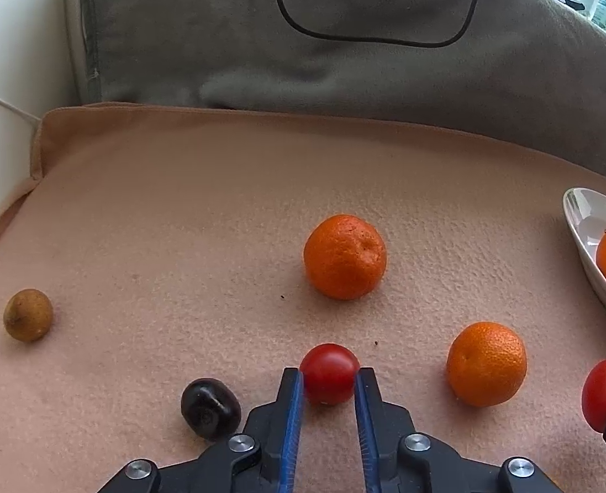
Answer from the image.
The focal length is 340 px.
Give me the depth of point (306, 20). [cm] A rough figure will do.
about 23 cm
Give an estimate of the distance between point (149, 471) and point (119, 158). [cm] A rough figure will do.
about 25 cm
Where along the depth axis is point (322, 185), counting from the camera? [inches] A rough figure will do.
about 9 in
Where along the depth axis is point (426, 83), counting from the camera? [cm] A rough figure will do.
about 25 cm
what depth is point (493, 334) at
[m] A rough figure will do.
about 0.12 m
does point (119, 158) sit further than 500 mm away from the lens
no
